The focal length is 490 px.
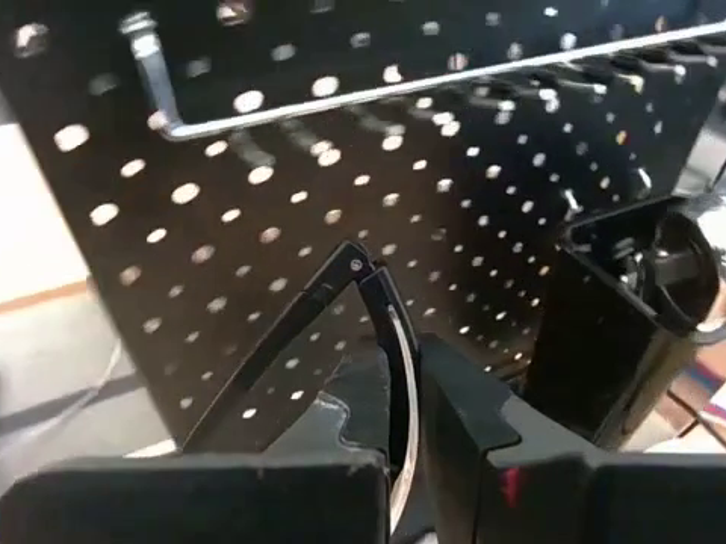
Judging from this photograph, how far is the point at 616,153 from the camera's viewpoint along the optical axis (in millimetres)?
240

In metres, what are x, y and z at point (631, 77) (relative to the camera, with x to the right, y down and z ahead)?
(0.114, -0.083, 0.209)

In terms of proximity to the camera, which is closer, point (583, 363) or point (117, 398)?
point (583, 363)

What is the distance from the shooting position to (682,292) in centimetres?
16.7

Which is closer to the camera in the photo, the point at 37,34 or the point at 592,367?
the point at 37,34

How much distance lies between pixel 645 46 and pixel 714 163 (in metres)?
2.509

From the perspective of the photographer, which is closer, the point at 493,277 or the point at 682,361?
the point at 682,361

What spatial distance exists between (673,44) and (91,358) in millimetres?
1821

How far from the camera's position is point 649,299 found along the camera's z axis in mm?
200

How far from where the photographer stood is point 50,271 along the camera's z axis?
0.806 meters

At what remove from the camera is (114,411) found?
1484 millimetres

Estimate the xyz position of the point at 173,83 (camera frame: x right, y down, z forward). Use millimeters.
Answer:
(-52, -52, 134)

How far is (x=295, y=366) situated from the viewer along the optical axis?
230mm

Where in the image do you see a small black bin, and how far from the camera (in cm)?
(632, 309), 20.0 cm

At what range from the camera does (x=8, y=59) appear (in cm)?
11.6

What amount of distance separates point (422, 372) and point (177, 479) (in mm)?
59

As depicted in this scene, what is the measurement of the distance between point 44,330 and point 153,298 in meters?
1.905

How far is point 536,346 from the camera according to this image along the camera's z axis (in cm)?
27.9
